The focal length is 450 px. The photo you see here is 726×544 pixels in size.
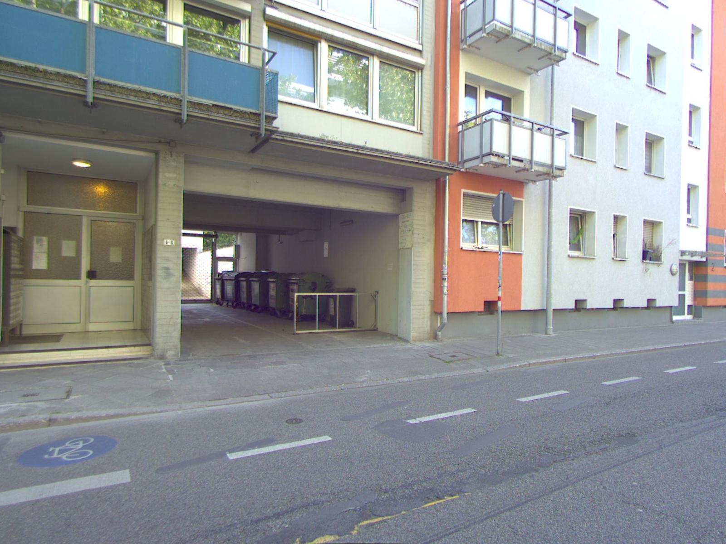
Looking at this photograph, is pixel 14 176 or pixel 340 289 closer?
pixel 14 176

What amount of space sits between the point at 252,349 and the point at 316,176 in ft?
12.2

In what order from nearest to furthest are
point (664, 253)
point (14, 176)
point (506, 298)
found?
point (14, 176) < point (506, 298) < point (664, 253)

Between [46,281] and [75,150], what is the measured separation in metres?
2.78

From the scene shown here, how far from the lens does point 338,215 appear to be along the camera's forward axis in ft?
44.1

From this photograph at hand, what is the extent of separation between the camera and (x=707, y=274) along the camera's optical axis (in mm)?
16961

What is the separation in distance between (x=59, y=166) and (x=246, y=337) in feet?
15.7

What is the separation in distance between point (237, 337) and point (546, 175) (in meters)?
8.20

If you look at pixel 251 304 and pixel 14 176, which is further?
pixel 251 304

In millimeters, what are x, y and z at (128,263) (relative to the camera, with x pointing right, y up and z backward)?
(-4941, 177, -9395)

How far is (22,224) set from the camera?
27.8 feet

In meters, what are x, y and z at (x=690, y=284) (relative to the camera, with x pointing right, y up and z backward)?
(12.52, -0.45, -17.08)

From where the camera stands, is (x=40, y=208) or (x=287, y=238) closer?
(x=40, y=208)

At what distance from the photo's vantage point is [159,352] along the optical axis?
743cm

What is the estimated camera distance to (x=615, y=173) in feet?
45.5

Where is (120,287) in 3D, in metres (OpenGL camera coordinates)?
(-5.09, -0.31, -9.34)

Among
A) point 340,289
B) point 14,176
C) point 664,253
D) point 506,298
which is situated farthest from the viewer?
point 664,253

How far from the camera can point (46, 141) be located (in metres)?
6.98

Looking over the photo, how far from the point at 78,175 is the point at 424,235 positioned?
728 centimetres

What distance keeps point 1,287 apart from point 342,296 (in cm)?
734

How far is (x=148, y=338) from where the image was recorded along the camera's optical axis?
25.1 ft

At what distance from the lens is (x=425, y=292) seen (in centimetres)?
1028

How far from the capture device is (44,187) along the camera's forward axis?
8.68 meters
